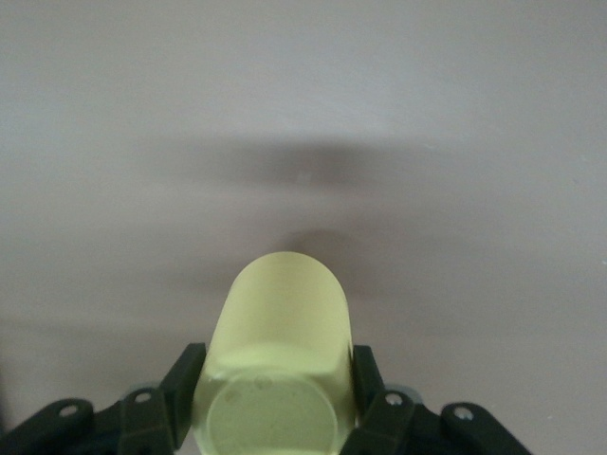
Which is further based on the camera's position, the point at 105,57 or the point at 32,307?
the point at 32,307

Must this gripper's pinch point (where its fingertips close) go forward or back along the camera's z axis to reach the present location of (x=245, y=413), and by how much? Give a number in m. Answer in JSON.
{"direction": "back", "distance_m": 0.047}

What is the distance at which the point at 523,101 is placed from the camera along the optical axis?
0.253m

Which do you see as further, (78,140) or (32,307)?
(32,307)

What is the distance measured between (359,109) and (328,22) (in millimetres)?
62

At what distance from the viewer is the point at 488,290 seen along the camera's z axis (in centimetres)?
28.5

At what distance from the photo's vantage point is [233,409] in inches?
4.60

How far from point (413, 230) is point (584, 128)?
0.447 ft

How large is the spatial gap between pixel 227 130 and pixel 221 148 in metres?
0.014

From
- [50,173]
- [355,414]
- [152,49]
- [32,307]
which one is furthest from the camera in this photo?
[32,307]

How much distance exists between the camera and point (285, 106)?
263 millimetres

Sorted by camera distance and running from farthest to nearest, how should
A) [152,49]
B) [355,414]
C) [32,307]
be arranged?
[32,307] > [152,49] > [355,414]

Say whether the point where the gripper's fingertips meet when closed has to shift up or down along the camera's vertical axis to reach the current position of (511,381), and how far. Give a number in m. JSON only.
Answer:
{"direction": "down", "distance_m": 0.067}

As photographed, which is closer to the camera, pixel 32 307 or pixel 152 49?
pixel 152 49

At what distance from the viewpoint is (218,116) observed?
267 millimetres

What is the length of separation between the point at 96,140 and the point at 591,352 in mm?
422

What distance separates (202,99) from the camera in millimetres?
265

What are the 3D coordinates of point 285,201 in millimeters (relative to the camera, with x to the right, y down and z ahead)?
(-15, -21, 278)

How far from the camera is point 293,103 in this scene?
26.2 cm

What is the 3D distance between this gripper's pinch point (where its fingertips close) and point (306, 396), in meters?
0.049

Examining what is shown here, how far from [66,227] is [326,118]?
0.224 meters

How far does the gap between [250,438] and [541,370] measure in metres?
0.281

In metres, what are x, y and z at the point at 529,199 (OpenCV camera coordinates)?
(0.165, -0.022, 0.268)

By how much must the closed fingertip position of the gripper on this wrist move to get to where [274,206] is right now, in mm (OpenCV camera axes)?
(-13, -77, 116)

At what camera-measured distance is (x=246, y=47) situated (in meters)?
0.255

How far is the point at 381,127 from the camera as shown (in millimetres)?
262

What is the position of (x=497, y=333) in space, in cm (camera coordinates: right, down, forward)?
(15.4, 8.4, 29.3)
